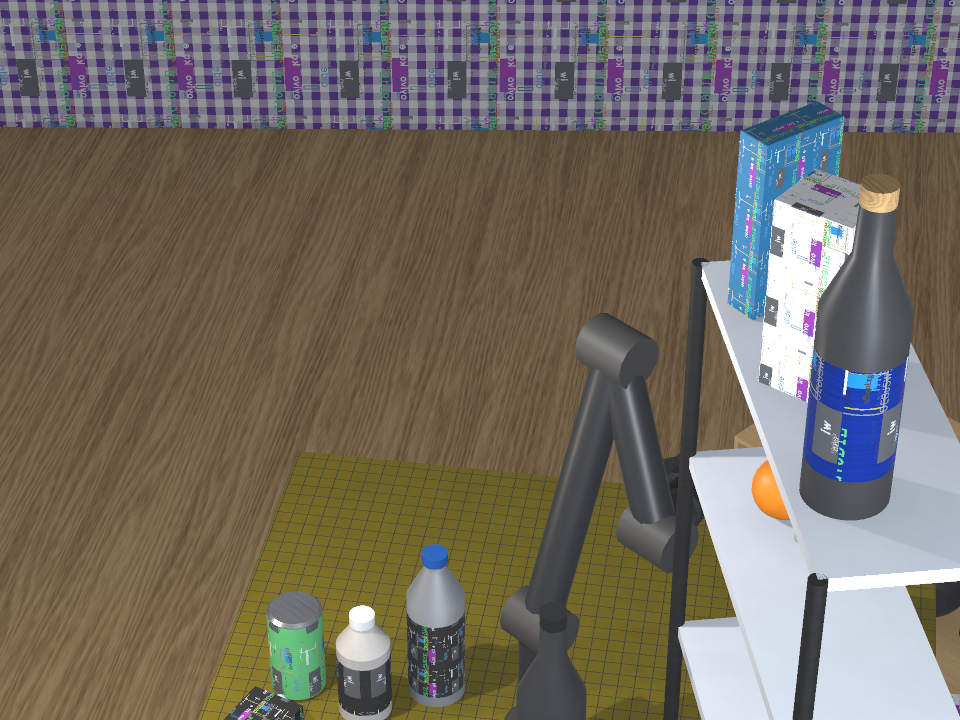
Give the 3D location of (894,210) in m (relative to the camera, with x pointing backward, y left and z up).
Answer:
(-1.747, -0.318, 0.115)

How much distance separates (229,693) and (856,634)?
91.3 cm

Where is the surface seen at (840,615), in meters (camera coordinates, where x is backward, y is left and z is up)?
(-2.137, -0.338, -0.240)

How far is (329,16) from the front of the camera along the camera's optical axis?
5.44 metres

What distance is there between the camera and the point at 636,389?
2.42m

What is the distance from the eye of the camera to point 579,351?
2434 millimetres

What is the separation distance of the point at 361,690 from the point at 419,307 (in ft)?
7.76

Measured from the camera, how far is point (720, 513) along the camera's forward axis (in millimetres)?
2261

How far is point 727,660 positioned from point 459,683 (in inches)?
16.29

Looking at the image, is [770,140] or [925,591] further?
[925,591]

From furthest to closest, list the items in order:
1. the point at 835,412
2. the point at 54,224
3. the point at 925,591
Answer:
the point at 54,224
the point at 925,591
the point at 835,412

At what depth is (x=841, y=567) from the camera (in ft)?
6.03

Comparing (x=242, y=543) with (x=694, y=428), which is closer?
(x=694, y=428)

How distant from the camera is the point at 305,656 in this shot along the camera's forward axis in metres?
2.69

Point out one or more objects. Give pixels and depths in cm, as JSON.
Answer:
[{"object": "can", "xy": [296, 645], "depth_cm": 267.2}]

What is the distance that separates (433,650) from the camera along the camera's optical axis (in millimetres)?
2667

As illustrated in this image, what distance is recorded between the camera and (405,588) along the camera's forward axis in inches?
113.97
